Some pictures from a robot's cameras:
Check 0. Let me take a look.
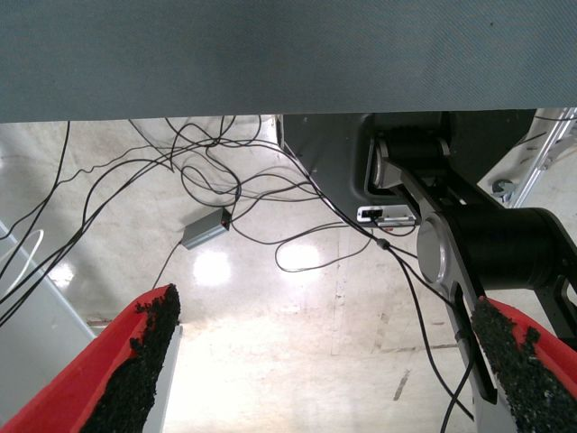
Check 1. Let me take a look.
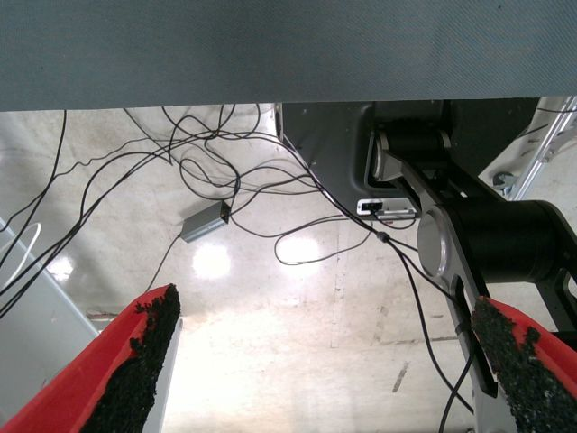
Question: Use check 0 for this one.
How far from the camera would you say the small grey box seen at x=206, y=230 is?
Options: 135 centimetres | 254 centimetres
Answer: 135 centimetres

